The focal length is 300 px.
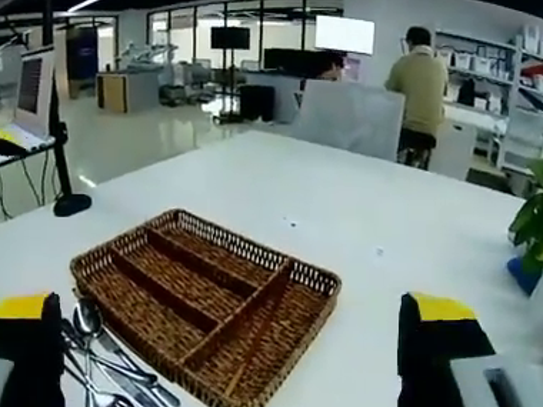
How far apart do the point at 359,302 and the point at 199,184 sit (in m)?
0.530

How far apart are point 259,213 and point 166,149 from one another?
2.882 meters

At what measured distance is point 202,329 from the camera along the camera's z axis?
38.7cm

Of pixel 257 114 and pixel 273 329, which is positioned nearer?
pixel 273 329

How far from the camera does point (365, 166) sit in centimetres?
104.4

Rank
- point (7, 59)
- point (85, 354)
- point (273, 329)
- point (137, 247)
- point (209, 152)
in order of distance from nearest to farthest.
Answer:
point (85, 354) → point (273, 329) → point (137, 247) → point (209, 152) → point (7, 59)

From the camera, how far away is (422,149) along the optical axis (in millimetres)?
2207

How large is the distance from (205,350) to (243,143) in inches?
36.84

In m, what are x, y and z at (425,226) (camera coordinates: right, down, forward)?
(0.404, 0.068, 0.720)

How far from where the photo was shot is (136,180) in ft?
2.633

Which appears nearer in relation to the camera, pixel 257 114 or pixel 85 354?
pixel 85 354

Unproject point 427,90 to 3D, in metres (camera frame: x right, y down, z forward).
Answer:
(1.235, -0.812, 1.988)

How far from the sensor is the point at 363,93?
3.799ft

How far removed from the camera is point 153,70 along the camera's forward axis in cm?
459.7

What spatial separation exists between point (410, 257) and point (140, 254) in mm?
556

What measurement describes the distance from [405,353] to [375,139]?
1.192 meters

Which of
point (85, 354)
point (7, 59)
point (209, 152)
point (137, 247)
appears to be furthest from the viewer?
point (7, 59)

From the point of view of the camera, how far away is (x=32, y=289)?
376 millimetres

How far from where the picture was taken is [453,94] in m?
4.134

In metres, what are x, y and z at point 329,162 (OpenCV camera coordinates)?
(0.209, -0.145, 1.065)

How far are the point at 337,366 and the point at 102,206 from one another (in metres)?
0.621

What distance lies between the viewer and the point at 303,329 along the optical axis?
41.5cm
